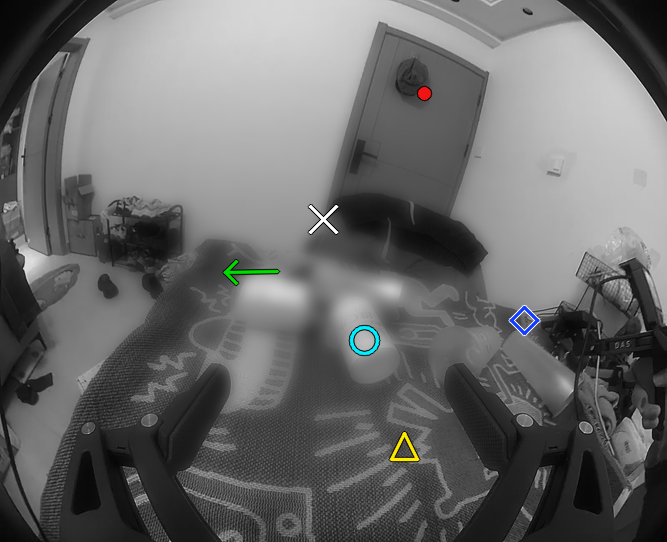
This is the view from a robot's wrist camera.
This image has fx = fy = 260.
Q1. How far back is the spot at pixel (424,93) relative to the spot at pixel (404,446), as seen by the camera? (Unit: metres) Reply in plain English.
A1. The depth gap between the spot at pixel (404,446) and the farther spot at pixel (424,93) is 1.040 m.

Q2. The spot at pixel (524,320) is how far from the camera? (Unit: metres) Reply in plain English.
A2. The camera is separated from the spot at pixel (524,320) by 0.553 m.

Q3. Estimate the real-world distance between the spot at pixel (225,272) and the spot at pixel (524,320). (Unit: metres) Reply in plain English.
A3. The actual distance between the spot at pixel (225,272) and the spot at pixel (524,320) is close to 0.727 m.

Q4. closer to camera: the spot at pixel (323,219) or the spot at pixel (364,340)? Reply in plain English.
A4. Comparing the spot at pixel (323,219) with the spot at pixel (364,340), the nearer to the camera is the spot at pixel (364,340).

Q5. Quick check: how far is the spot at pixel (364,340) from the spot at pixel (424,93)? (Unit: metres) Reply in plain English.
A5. Between the spot at pixel (364,340) and the spot at pixel (424,93), the distance is 1.773 m.

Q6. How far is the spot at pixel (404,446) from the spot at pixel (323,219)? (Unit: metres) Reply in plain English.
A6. The Euclidean distance from the spot at pixel (404,446) to the spot at pixel (323,219) measures 1.615 m.

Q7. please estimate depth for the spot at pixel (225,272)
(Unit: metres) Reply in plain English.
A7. The spot at pixel (225,272) has a depth from the camera of 0.431 m.

